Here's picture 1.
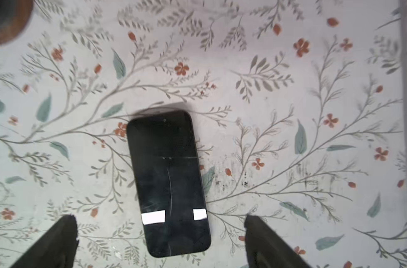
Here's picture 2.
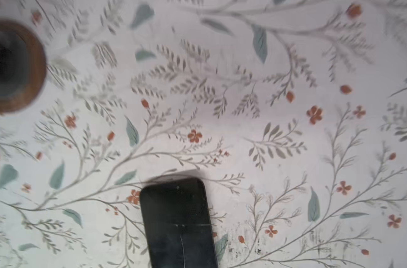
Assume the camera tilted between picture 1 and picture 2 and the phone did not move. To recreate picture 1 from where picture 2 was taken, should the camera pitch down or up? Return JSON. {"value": "down"}
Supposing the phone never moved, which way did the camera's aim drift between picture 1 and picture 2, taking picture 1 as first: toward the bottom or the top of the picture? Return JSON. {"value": "the top"}
